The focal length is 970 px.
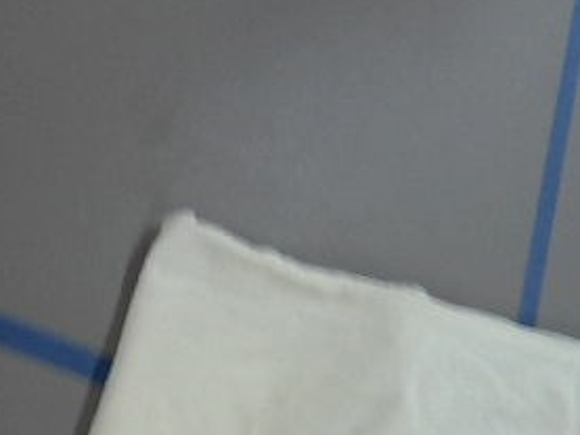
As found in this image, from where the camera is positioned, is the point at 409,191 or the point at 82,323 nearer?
the point at 82,323

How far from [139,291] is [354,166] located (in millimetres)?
105

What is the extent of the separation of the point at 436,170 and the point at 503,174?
36 mm

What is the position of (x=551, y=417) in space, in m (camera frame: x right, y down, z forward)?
(0.101, 0.078, 0.391)

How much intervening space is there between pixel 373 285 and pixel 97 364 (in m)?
0.111

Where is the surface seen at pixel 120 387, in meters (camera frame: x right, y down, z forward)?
(-0.052, 0.053, 0.296)

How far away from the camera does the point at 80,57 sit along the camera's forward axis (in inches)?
12.55

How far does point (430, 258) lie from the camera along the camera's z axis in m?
0.383

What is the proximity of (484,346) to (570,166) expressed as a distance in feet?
0.336

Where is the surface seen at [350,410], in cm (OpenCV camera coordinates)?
(2.1, 6.7, 33.8)

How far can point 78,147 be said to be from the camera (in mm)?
311

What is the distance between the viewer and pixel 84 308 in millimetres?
300

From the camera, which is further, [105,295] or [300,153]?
[300,153]

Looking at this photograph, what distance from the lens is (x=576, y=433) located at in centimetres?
39.6

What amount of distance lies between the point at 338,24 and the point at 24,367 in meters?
0.183

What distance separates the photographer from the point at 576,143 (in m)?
0.445

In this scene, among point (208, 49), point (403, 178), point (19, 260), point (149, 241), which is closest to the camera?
point (19, 260)

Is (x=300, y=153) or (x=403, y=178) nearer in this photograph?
(x=300, y=153)

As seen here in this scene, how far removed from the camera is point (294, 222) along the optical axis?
35.1 centimetres

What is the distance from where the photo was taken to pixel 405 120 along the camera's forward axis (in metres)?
0.392

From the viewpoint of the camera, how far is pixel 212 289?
321 millimetres

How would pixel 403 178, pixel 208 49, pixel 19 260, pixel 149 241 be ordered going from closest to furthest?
pixel 19 260 < pixel 149 241 < pixel 208 49 < pixel 403 178

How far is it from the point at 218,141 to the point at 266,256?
44mm
